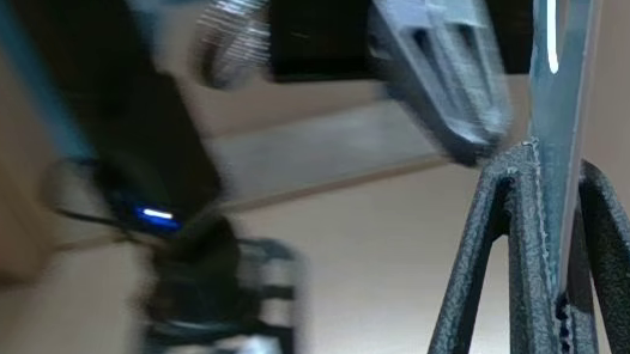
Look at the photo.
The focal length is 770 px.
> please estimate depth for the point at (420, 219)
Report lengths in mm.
1479
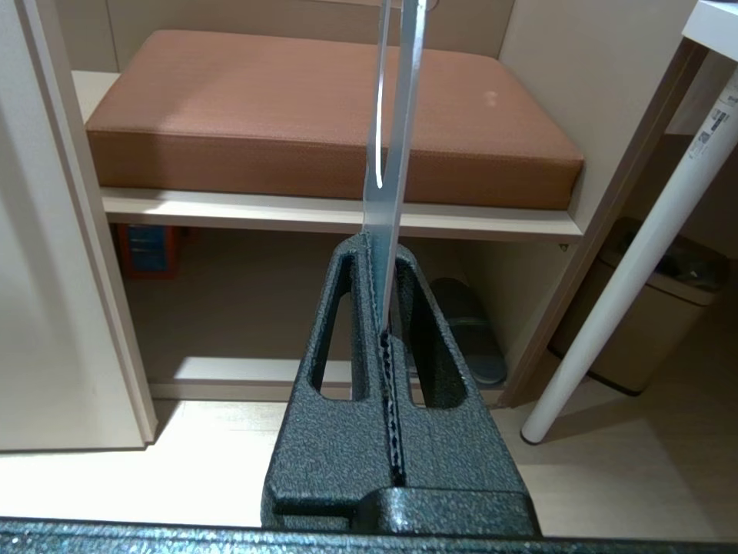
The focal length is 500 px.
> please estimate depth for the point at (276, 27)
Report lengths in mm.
949
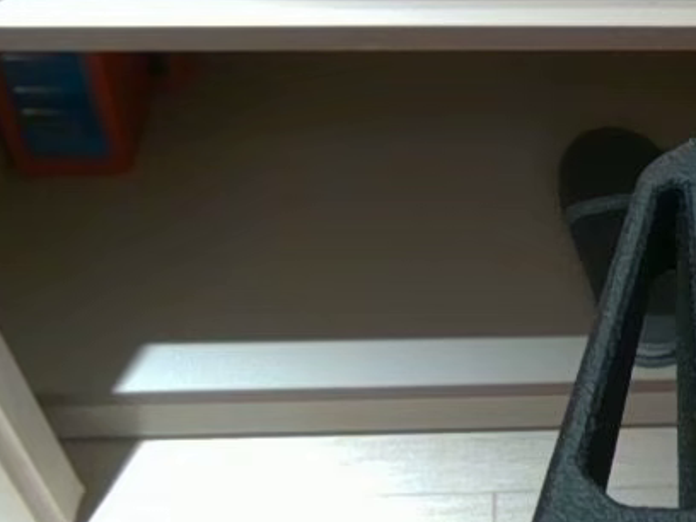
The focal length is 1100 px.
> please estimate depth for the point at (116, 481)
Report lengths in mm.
979
